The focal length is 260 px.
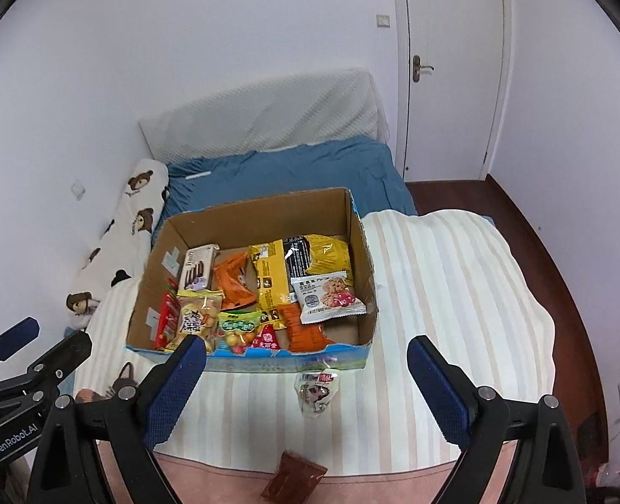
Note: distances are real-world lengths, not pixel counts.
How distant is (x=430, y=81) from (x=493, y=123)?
62.0 cm

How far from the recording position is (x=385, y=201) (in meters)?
1.213

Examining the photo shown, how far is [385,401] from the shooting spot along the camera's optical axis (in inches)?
13.08

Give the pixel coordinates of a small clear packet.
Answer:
(317, 390)

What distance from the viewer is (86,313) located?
0.804 meters

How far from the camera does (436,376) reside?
0.081 metres

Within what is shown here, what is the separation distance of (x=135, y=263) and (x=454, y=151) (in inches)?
88.57

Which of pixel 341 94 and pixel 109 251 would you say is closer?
pixel 109 251

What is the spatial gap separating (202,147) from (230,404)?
5.664 ft

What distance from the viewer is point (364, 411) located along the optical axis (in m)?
0.329

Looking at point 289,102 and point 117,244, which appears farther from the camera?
point 289,102

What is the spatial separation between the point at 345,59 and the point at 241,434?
6.256 ft

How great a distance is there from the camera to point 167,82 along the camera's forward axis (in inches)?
51.87

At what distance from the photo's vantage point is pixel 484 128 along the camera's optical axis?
5.049 feet

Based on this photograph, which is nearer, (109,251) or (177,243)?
(177,243)

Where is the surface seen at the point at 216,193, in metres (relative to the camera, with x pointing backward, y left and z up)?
(-1.457, 0.552, 0.351)

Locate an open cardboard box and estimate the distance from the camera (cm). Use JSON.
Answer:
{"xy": [362, 256], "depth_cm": 38.9}

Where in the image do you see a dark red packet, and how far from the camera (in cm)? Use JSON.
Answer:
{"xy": [293, 480], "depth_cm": 27.3}

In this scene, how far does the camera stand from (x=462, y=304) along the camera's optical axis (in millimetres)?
395

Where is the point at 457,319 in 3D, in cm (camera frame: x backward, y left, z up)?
(-38.2, -24.9, -11.0)
